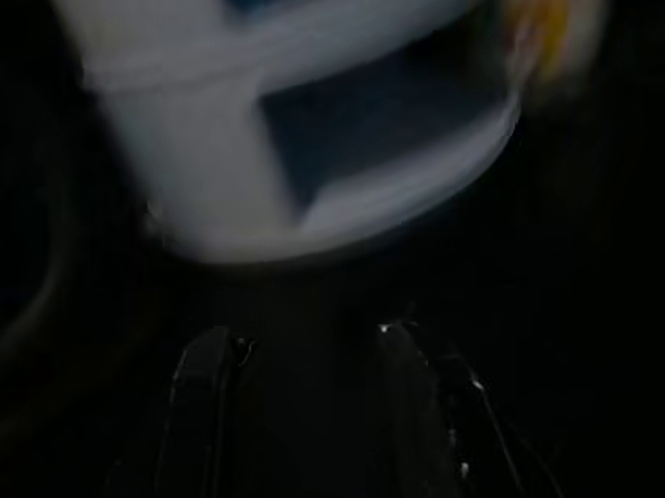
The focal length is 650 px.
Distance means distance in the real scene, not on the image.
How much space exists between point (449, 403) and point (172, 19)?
23.9 centimetres

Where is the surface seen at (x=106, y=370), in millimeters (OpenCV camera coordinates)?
(-102, 55, 280)

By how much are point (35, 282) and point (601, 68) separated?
14.23 inches

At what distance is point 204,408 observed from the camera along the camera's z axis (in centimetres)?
7.6

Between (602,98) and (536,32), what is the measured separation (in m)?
0.057

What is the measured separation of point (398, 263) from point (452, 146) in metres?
0.082

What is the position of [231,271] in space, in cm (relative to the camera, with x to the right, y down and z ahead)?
(-5.5, 1.2, 34.6)

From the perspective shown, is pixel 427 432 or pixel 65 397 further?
pixel 65 397

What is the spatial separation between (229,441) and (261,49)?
0.226 m

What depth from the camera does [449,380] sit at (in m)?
0.082

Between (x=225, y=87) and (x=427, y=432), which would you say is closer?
(x=427, y=432)

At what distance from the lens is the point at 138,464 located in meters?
0.070

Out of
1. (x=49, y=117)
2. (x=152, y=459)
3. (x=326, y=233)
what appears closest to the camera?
(x=152, y=459)

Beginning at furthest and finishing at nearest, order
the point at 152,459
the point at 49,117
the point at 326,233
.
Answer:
the point at 326,233 > the point at 49,117 > the point at 152,459

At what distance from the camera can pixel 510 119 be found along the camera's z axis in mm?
376

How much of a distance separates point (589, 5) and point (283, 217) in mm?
221

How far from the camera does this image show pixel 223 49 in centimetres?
27.1

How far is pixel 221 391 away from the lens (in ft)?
0.261

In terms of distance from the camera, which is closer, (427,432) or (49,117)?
(427,432)

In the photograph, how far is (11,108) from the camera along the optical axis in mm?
238

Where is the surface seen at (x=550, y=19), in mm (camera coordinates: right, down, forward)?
(125, -132, 384)

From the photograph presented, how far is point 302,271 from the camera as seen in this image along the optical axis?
332mm

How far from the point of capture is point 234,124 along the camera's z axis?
0.291 metres
